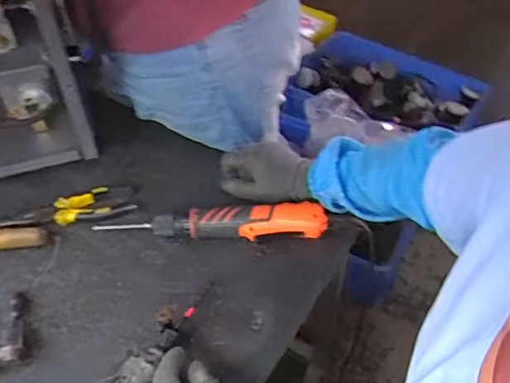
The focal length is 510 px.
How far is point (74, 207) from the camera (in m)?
0.706
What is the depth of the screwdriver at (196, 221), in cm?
67.7
